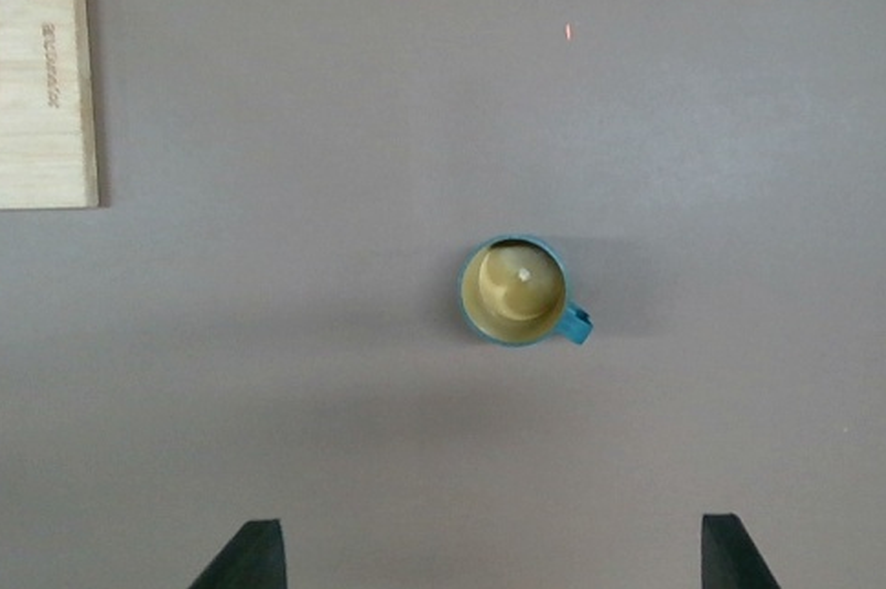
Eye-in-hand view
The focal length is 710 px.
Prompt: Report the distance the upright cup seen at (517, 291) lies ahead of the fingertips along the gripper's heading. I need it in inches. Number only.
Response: 17.2

